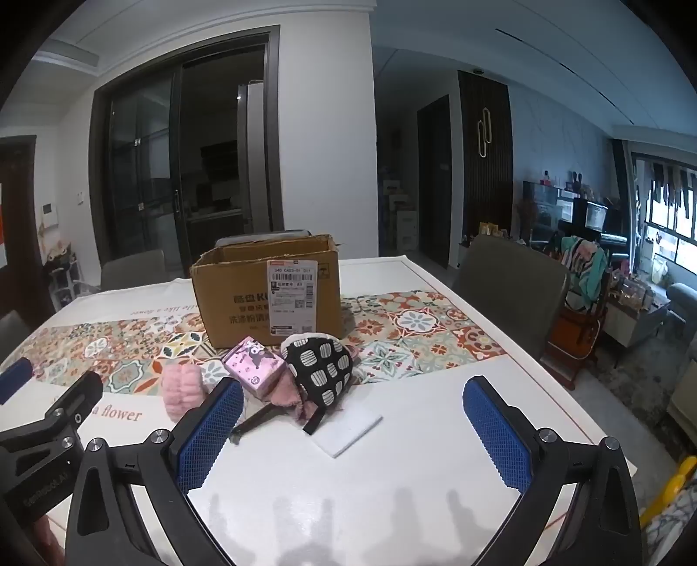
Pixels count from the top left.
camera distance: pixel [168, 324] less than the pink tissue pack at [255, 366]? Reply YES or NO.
NO.

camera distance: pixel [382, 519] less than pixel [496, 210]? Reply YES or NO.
YES.

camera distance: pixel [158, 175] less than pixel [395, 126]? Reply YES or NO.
YES.

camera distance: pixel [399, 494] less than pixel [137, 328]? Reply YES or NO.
YES.

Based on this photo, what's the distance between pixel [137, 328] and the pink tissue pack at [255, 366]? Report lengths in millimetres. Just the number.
438

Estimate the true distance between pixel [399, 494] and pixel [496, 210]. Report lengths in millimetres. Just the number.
2942

